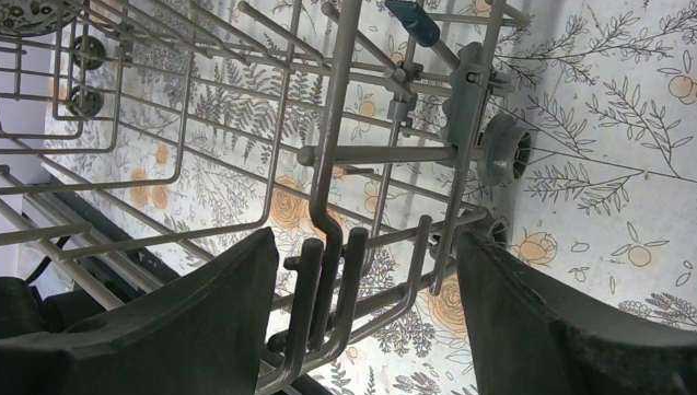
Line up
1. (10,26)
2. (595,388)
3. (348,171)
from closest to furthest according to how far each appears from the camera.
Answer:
(595,388) < (348,171) < (10,26)

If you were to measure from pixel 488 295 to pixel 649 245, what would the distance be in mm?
143

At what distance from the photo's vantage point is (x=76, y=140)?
58.1 cm

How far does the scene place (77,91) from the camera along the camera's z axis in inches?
21.65

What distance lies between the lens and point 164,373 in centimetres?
7.1

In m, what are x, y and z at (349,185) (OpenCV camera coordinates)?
(0.001, -0.008, 0.316)

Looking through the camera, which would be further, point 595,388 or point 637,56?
point 637,56

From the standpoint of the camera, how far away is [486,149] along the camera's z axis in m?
0.222

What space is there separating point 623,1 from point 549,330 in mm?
199

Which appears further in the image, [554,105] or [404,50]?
[404,50]

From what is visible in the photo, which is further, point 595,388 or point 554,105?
point 554,105

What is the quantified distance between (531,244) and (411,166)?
0.082 m

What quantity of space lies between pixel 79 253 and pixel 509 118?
220 mm

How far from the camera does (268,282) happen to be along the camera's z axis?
5.45 inches

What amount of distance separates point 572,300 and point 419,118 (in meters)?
0.203

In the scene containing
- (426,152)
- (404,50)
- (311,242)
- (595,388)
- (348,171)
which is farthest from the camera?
(348,171)

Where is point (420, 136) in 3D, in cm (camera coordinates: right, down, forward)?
(4.2, -3.6, 27.5)

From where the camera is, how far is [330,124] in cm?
11.6

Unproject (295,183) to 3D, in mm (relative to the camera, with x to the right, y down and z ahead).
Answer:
(-38, -11, 347)

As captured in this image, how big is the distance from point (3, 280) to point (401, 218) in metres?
0.380

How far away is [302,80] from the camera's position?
33.7cm

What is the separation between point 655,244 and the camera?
20.6 cm

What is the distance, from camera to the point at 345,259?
13.8 centimetres
